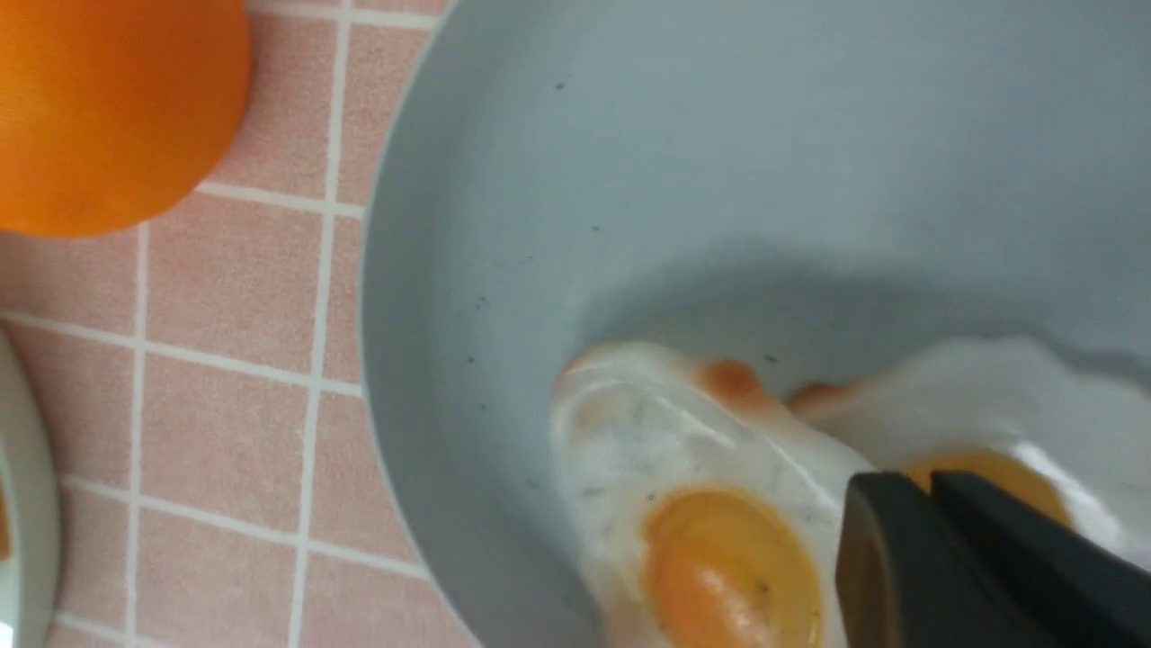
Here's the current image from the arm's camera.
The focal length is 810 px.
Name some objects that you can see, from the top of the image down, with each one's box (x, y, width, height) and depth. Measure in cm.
- orange fruit: [0, 0, 251, 237], 14.1 cm
- gray plate: [361, 0, 790, 648], 15.7 cm
- white bowl: [0, 329, 60, 319], 20.2 cm
- fried egg: [789, 338, 362, 231], 14.6 cm
- fried egg: [550, 343, 323, 305], 15.5 cm

